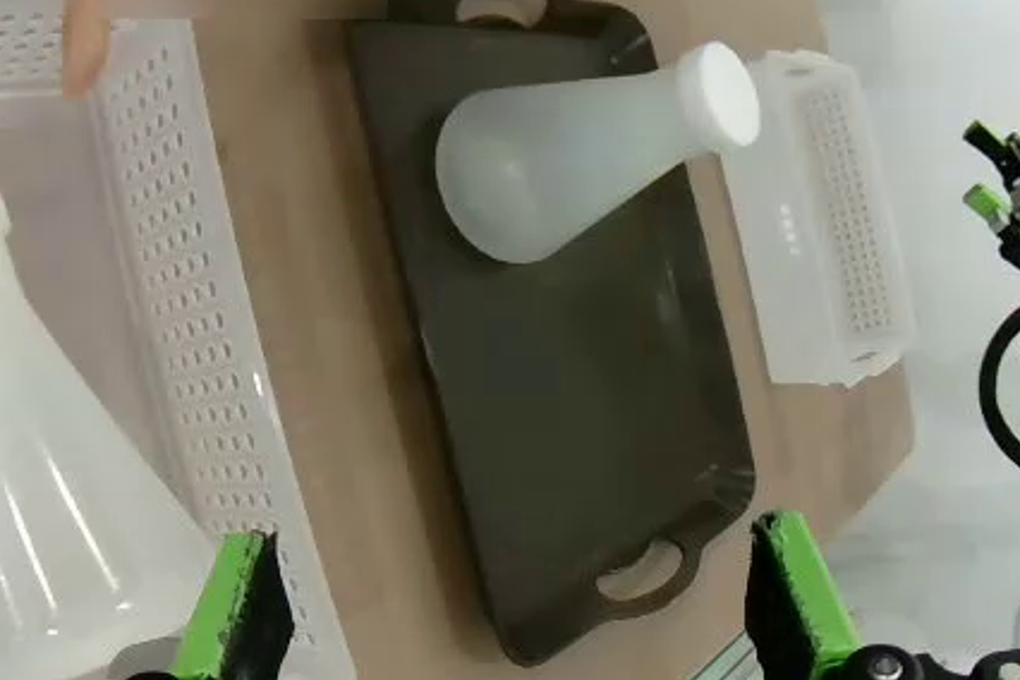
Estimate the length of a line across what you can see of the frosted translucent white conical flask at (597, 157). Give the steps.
Actual size: about 16.9 cm
Edges: (442, 190), (758, 124)
Size in the image = sqrt((758 - 442)^2 + (190 - 124)^2) = 323 px
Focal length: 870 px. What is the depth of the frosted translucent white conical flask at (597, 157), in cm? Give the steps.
Distance = focal length * actual size / size in the image = 870 * 16.9 / 323 = 45.5 cm
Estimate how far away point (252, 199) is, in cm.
40.4
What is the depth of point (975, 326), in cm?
145.3
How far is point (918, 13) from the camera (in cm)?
138.7
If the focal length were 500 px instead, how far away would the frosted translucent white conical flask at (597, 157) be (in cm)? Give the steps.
Distance = focal length * actual size / size in the image = 500 * 16.9 / 323 = 26.2 cm
